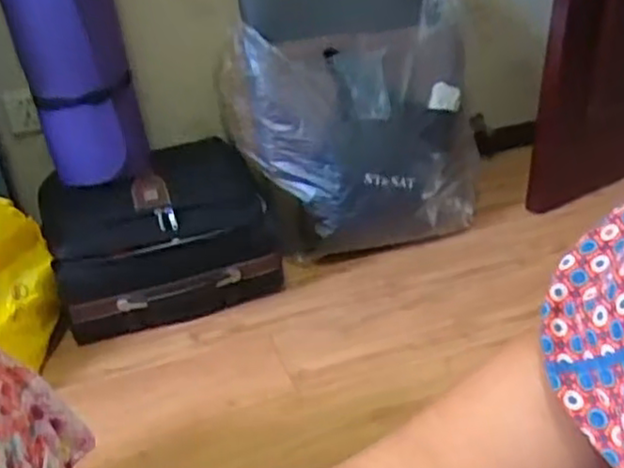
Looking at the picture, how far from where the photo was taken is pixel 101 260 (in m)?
1.289

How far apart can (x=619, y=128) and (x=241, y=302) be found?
3.170 feet

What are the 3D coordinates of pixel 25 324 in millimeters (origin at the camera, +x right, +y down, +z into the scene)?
(-510, 162, 1227)

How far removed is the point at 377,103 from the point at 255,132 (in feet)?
0.906

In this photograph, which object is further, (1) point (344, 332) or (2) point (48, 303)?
(1) point (344, 332)

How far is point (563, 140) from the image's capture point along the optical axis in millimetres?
1585

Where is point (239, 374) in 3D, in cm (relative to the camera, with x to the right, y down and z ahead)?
(-13.5, 26.0, 127.9)

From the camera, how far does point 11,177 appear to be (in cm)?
169.8

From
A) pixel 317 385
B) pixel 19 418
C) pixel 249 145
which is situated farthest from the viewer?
pixel 249 145

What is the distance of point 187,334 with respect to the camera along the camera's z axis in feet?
4.513

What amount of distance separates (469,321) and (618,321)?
1.056 meters

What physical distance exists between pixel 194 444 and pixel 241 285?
363 millimetres

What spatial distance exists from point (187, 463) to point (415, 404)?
0.390 metres

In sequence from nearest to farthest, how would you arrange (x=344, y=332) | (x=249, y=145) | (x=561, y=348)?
(x=561, y=348) < (x=344, y=332) < (x=249, y=145)

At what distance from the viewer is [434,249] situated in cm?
158.9

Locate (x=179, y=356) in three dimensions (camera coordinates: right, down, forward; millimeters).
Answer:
(-252, 234, 1317)

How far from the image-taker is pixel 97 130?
1.323m

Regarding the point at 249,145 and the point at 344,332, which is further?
the point at 249,145

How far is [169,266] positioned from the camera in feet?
4.381

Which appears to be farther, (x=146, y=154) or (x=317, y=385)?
(x=146, y=154)

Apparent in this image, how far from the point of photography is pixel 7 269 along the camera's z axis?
125.6 cm

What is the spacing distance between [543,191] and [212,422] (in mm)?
971

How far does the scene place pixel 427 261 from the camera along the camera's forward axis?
5.085 feet
